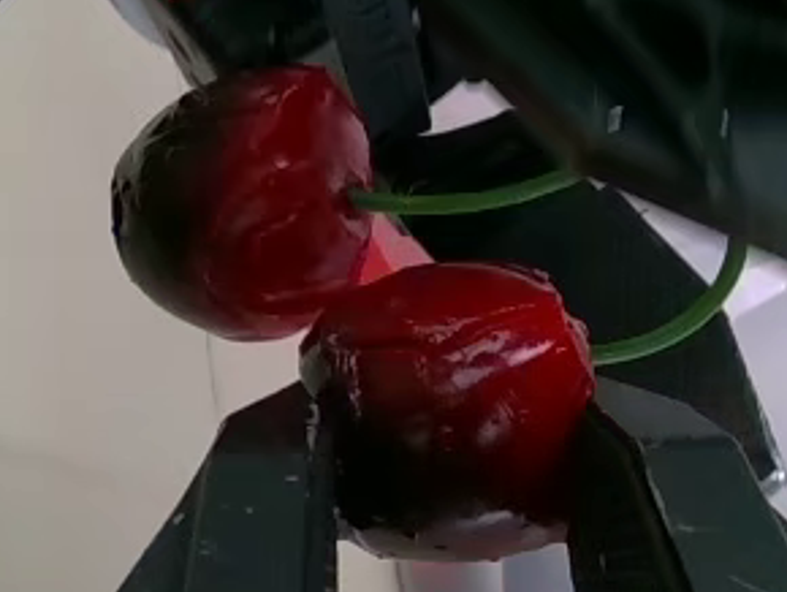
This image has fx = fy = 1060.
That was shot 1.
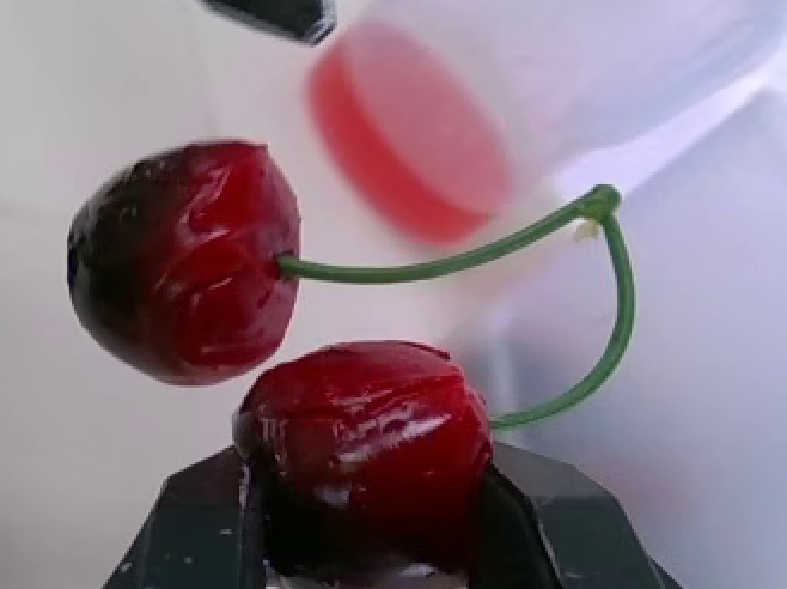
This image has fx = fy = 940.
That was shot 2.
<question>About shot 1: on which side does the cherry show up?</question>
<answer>left</answer>
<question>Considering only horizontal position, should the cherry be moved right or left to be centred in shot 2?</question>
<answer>right</answer>
